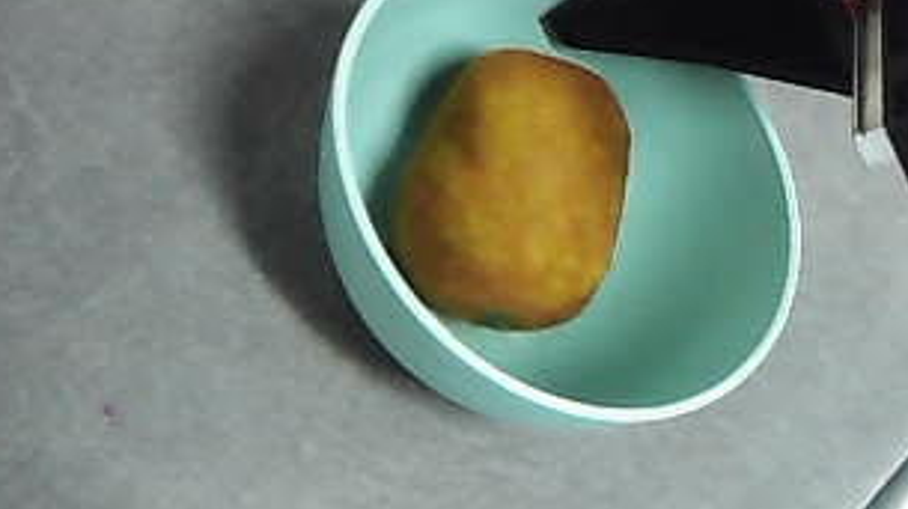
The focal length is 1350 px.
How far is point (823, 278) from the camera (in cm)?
41.5
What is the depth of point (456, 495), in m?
0.331
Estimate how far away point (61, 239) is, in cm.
30.3
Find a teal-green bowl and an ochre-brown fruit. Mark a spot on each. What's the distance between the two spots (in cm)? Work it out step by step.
Teal-green bowl: at (727, 311), depth ≈ 33.4 cm
Ochre-brown fruit: at (510, 186), depth ≈ 31.3 cm
Difference in the image plane ≈ 6.0 cm
Depth difference = 33.4 − 31.3 = 2.1 cm
Distance = √(difference in the image plane² + depth difference²) = √(6.0² + 2.1²) = 6.4 cm
